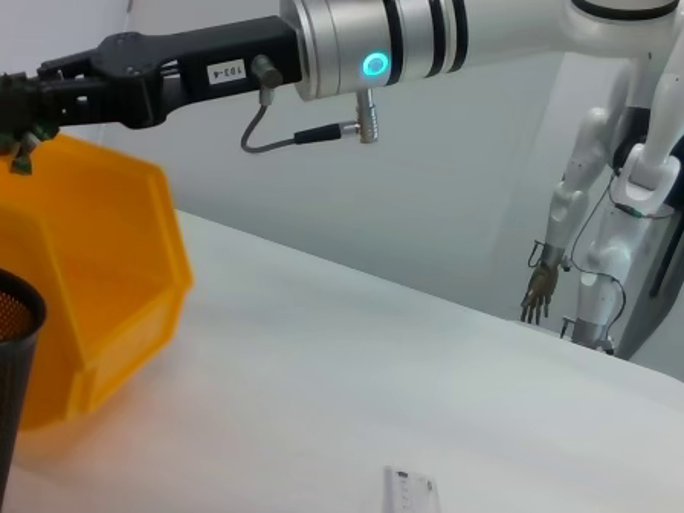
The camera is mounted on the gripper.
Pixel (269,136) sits 90.4 centimetres from the camera.
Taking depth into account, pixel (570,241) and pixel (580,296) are 55.4 centimetres apart.
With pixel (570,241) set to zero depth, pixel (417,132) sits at -162.3 centimetres.
